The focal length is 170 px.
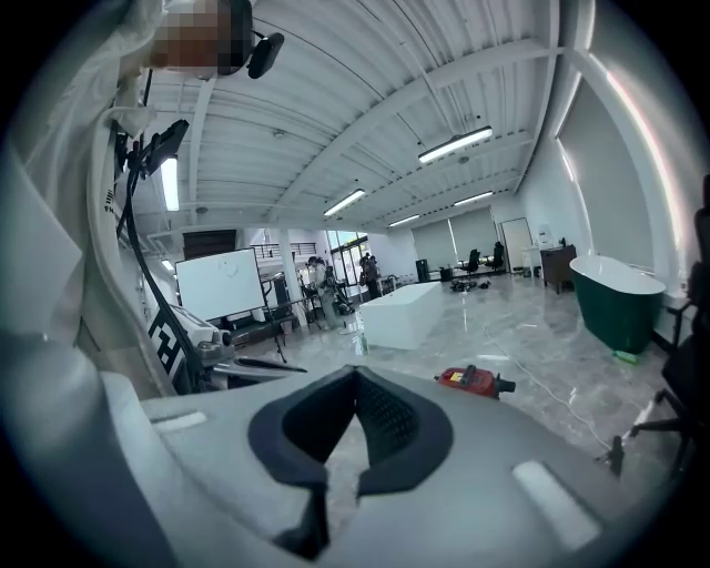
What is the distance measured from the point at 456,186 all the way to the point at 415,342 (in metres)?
4.893

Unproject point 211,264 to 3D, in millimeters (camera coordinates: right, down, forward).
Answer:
(-2067, -259, 1922)

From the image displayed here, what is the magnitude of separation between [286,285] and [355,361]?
3100 mm

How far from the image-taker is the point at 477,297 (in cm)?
319.2

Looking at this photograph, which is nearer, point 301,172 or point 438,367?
point 438,367

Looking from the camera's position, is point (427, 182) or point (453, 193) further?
point (453, 193)

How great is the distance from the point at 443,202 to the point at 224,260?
6.135 meters

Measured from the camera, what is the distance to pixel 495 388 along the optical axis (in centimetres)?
53.6

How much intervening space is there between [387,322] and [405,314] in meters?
0.281

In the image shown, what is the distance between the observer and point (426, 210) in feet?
16.857

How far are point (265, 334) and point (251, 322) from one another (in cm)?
90.4

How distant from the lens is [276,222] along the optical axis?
153.34 inches

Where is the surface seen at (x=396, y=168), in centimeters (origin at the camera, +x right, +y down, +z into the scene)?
(80.8, -234.8, 297.6)

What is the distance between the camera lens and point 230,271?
2.066m

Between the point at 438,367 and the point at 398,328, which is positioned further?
the point at 398,328

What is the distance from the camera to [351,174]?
9.772 feet

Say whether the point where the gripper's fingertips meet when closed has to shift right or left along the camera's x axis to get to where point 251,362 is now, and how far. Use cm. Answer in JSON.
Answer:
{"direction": "left", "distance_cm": 12.7}

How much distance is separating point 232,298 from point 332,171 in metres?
2.745

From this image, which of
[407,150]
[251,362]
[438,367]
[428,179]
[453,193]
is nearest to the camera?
[251,362]

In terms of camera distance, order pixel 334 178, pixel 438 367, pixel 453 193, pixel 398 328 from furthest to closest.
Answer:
1. pixel 453 193
2. pixel 334 178
3. pixel 398 328
4. pixel 438 367

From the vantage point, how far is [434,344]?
184.5cm

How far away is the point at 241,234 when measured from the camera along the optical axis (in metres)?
3.606

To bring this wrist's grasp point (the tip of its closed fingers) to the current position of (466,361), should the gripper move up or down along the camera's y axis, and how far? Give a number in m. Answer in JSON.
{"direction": "down", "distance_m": 0.689}

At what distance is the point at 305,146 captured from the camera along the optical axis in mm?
1993

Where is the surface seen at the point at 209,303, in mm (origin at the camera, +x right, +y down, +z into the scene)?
(-2060, 287, 1871)

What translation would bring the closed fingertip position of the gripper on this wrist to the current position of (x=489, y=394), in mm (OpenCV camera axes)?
(570, 421, 411)

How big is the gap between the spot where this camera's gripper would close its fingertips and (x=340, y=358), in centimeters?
214.8
